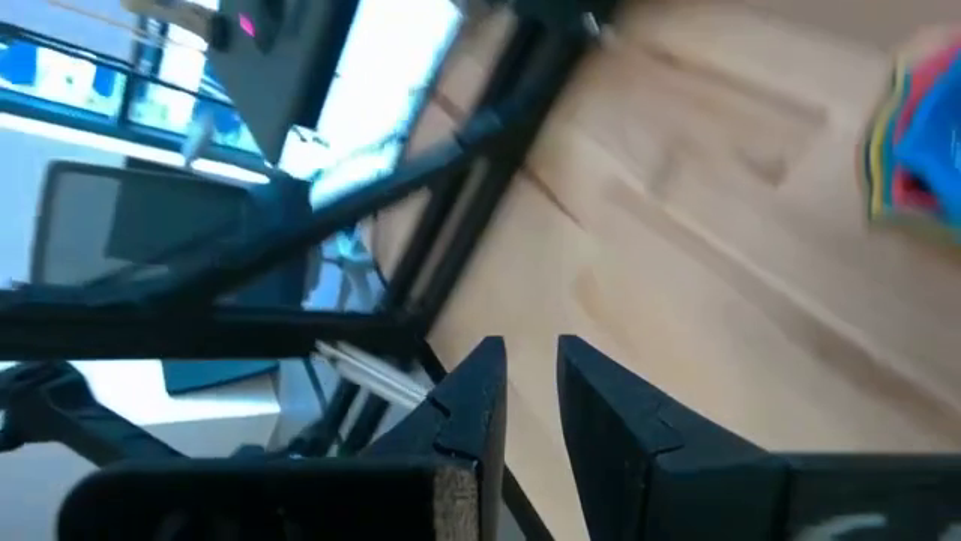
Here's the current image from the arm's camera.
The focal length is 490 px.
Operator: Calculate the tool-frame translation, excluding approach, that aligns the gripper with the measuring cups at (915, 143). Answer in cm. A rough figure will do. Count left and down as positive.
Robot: (-14, -4)
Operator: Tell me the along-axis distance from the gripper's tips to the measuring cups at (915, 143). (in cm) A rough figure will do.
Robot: 8
